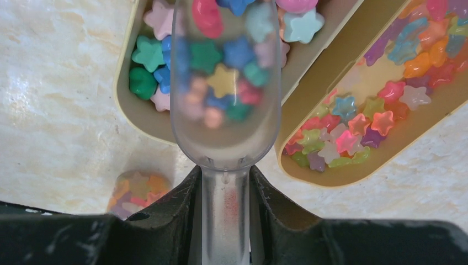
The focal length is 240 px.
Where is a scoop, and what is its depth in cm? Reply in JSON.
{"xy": [224, 52], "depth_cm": 10.8}
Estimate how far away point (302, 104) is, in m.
0.17
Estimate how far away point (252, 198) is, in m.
0.10
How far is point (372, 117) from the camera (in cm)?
20.9
